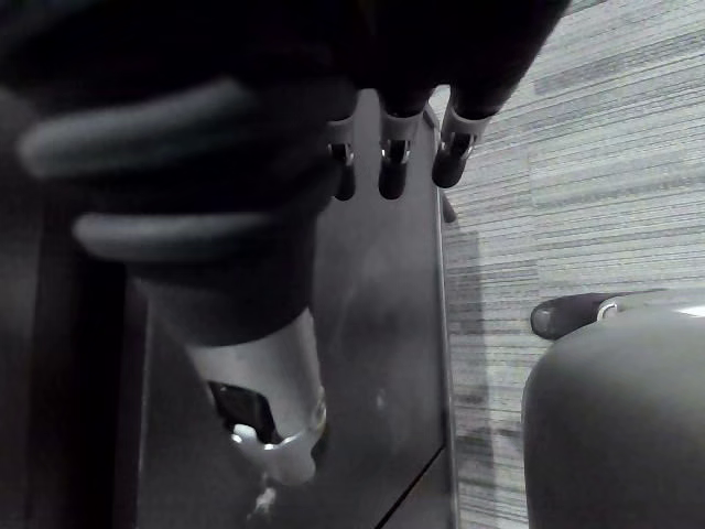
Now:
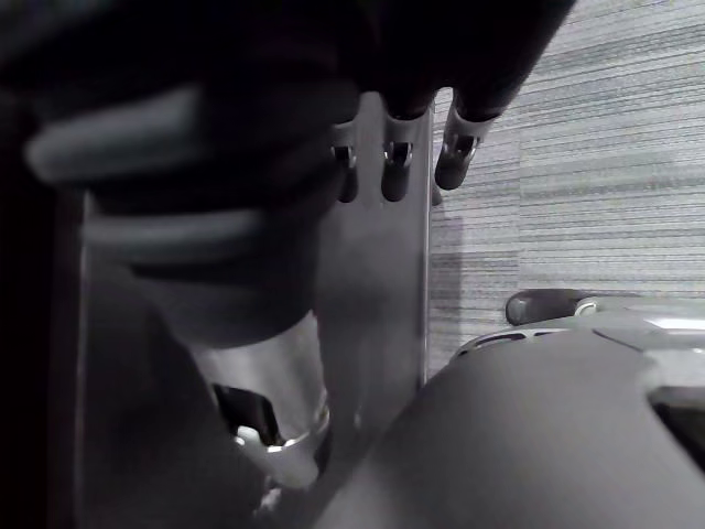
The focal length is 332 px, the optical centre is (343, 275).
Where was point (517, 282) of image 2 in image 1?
[538, 290]
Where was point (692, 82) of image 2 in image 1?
[691, 85]
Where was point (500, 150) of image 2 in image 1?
[509, 166]
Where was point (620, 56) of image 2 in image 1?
[617, 70]
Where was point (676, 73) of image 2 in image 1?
[675, 78]
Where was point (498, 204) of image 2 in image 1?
[512, 216]
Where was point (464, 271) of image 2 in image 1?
[483, 283]
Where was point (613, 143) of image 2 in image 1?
[619, 149]
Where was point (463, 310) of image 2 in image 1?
[486, 322]
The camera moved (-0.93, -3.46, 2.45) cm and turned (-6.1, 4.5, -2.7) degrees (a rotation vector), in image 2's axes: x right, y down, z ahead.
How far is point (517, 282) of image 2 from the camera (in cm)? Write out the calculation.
Same point in image 1: (538, 290)
Lens distortion: small
With the camera's turn undone = (538, 290) rotated by (6.1, -4.5, 2.7) degrees = (504, 263)
Disparity in y = 263 - 282 = -19 px
Pixels from centre = 263 - 275 = -12 px
Depth = (focal length × move down - pixels from centre × move ahead) / disparity = (332 × (-3.46) - (-12) × 2.45) / (-19) = (-1148.72 - (-29.4)) / (-19) = -1119.32 / (-19) = 58.9 cm
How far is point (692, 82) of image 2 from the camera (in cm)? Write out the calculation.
Same point in image 1: (691, 85)
Lens distortion: too large to triangulate
Depth by eye ≈ 49.8 cm
